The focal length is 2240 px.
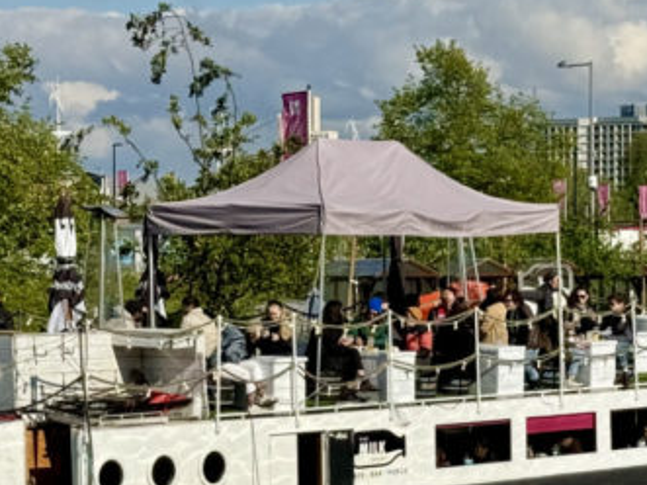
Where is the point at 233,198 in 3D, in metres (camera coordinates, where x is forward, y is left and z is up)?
(37.85, 1.51, 0.74)

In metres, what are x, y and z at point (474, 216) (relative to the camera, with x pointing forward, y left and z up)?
(37.85, -2.55, 0.45)

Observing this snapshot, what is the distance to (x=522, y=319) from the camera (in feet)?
131

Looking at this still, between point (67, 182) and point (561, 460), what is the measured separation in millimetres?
26401

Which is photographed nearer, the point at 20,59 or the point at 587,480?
the point at 587,480

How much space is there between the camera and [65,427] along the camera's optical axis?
32.9m

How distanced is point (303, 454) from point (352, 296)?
709 centimetres

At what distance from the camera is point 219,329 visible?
34826 mm

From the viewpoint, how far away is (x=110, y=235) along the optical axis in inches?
2402

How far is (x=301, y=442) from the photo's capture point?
115 ft

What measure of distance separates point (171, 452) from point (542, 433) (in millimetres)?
8088

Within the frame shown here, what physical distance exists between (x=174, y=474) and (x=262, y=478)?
1618 millimetres

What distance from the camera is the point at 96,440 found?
106ft

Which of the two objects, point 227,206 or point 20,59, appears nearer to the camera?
point 227,206

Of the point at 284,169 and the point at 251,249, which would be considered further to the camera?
the point at 251,249

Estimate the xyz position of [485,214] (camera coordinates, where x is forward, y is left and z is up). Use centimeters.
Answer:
(3800, -276, 48)

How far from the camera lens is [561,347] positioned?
37.4 m

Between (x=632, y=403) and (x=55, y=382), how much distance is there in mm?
11225

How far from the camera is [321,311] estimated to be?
123 ft

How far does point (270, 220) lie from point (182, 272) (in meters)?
20.5

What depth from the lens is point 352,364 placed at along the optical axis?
36.1 m
